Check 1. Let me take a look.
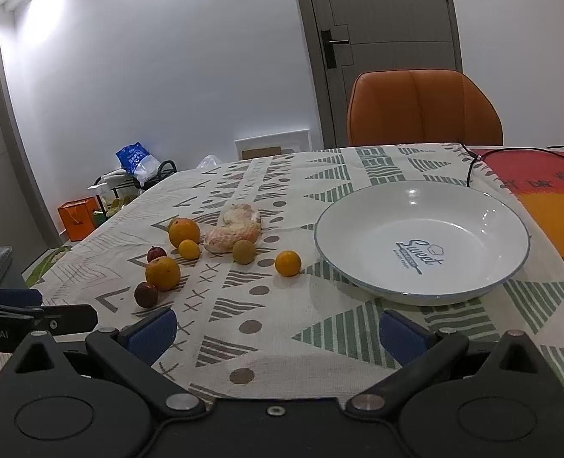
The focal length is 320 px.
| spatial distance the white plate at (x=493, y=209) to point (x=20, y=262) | 296.9 cm |
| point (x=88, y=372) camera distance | 7.3 cm |
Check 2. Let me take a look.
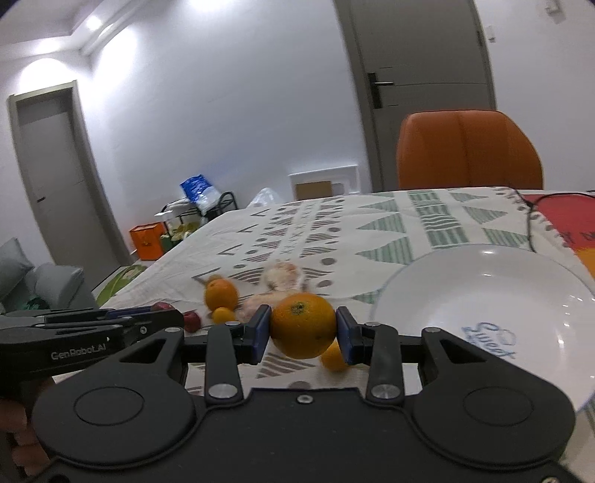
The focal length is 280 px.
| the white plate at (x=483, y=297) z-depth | 21.8 cm |
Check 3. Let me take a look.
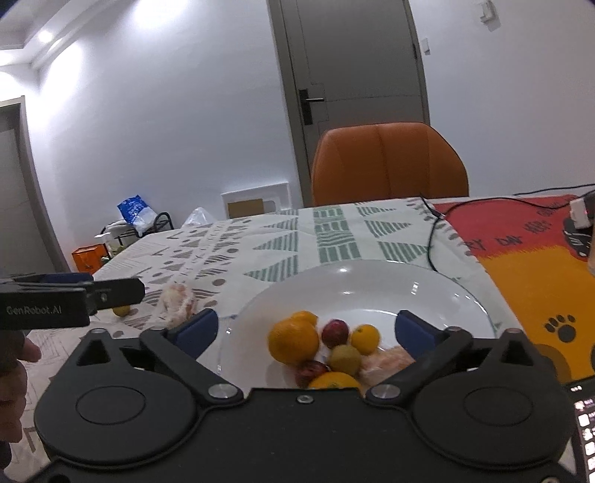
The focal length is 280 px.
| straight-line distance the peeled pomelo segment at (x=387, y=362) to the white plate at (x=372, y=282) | 10.0 cm |
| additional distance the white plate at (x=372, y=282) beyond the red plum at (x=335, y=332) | 4.8 cm |
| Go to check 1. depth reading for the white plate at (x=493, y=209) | 27.6 cm |
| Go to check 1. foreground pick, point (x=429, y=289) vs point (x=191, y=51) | point (x=429, y=289) |
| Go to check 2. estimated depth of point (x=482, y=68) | 115.5 cm |
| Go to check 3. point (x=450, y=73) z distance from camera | 105.5 cm |
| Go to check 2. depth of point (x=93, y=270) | 206.1 cm |
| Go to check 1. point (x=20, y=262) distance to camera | 197.8 cm |
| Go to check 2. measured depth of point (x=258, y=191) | 193.1 cm |
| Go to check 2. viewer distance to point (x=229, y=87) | 161.8 cm |
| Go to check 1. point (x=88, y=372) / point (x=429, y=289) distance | 24.5 cm |
